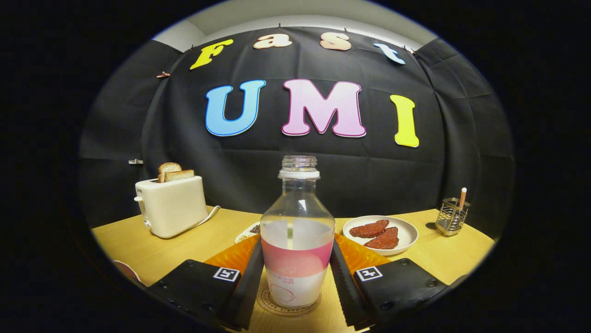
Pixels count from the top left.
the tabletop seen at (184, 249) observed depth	8.5 inches
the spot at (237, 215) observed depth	16.7 inches
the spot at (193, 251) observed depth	8.5 inches
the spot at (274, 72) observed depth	21.1 inches
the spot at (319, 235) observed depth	3.9 inches
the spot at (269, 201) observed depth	23.0 inches
